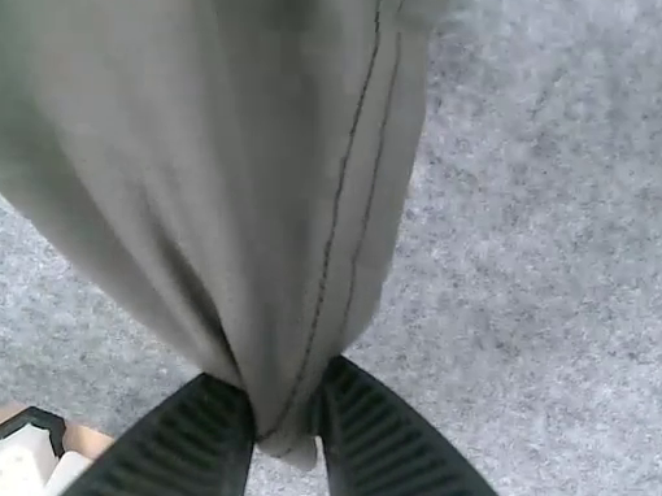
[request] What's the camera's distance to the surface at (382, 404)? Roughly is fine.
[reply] It's about 4 inches away.
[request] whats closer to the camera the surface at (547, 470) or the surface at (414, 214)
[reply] The surface at (414, 214) is in front.
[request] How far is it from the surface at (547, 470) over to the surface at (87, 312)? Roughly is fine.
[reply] I'd say 8 inches.
